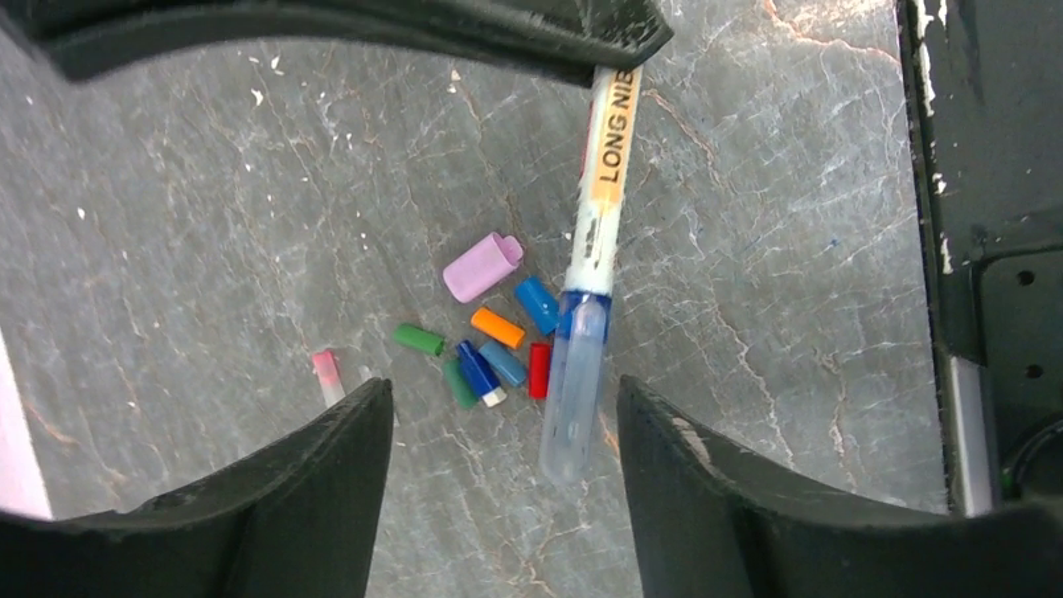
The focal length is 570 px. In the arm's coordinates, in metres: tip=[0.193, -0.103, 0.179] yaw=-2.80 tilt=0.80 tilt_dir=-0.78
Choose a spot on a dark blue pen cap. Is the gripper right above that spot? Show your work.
Dark blue pen cap: pixel (538, 303)
Where the gripper would land: (636, 301)
Offset right in the picture ≈ -0.050 m
Offset up in the picture ≈ -0.002 m
Picture right, in the arm's axes = (cos(yaw), sin(yaw)) = (cos(-2.80), sin(-2.80)) = (-0.942, -0.335)
Picture up, in the arm's axes = (-sin(yaw), cos(yaw)) = (0.335, -0.942)
Move = offset right × picture right + offset up × picture up = -0.050 × (-0.942, -0.335) + (-0.002) × (0.335, -0.942) = (0.046, 0.019) m
New position = tip + move = (0.193, -0.103) + (0.046, 0.019) = (0.239, -0.084) m
Distance to move = √(0.046² + 0.019²) = 0.050 m
Lined up (within 0.02 m)? 0.050 ≥ 0.02, so no
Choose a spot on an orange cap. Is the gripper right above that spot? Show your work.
Orange cap: pixel (488, 323)
Where the gripper would land: (636, 301)
Offset right in the picture ≈ -0.081 m
Offset up in the picture ≈ -0.016 m
Picture right, in the arm's axes = (cos(yaw), sin(yaw)) = (cos(-2.80), sin(-2.80)) = (-0.942, -0.335)
Picture up, in the arm's axes = (-sin(yaw), cos(yaw)) = (0.335, -0.942)
Move = offset right × picture right + offset up × picture up = -0.081 × (-0.942, -0.335) + (-0.016) × (0.335, -0.942) = (0.071, 0.042) m
New position = tip + move = (0.193, -0.103) + (0.071, 0.042) = (0.264, -0.061) m
Distance to move = √(0.071² + 0.042²) = 0.082 m
Lined up (within 0.02 m)? 0.082 ≥ 0.02, so no
